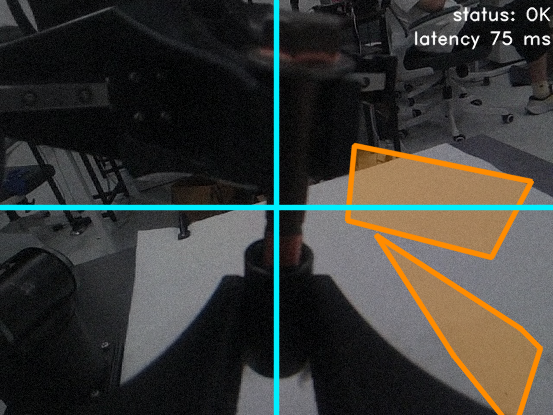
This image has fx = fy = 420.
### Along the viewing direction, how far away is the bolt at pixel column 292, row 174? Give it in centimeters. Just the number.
9

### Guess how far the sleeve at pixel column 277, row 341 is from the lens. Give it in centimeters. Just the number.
11

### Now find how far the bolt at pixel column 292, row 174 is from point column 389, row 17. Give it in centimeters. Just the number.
244

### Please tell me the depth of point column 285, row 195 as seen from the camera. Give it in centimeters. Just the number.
9

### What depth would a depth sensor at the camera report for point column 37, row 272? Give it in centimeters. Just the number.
43

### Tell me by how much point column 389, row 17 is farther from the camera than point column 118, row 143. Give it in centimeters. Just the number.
212

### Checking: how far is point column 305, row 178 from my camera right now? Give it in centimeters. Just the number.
9

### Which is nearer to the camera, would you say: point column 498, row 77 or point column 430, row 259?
point column 430, row 259

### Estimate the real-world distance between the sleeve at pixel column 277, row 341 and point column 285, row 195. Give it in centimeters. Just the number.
4

